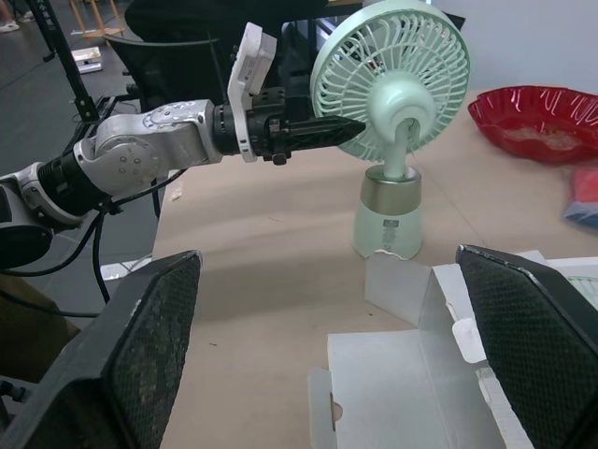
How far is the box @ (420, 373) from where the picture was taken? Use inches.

About 12.0 in.

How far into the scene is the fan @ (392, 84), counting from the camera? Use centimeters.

About 30.3 cm.

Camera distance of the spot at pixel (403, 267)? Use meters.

About 0.302 m.

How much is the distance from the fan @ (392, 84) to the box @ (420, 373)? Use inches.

About 9.5 in.

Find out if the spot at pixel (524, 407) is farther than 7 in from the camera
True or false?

False.

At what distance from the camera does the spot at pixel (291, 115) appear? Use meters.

About 0.334 m.

